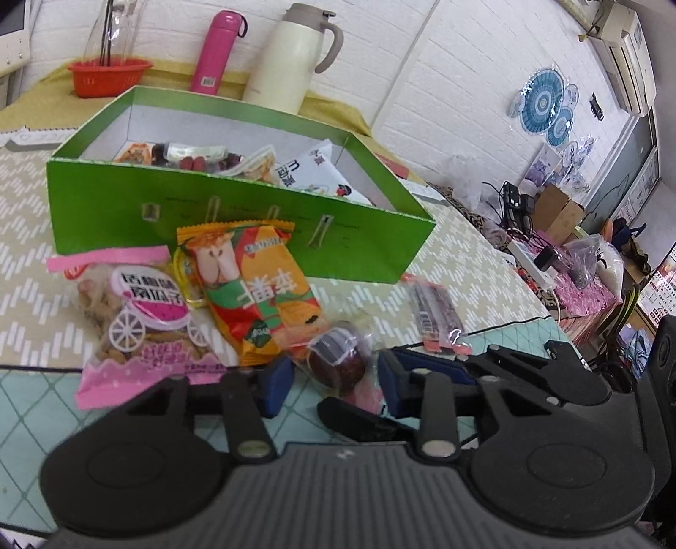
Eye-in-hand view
Operator: Tell me the distance between the spot at (536, 310) and the spot at (583, 142). I need it in inches. Tell me briefly.
Robot: About 61.8 inches.
Operator: between the spot at (130, 225) and the spot at (536, 310) which is further from camera
Answer in a sentence.
Robot: The spot at (536, 310) is the more distant one.
Operator: Estimate the true distance between the spot at (130, 225) and the spot at (254, 263). I need it in inches. Tell me briefly.
Robot: ~3.3 inches
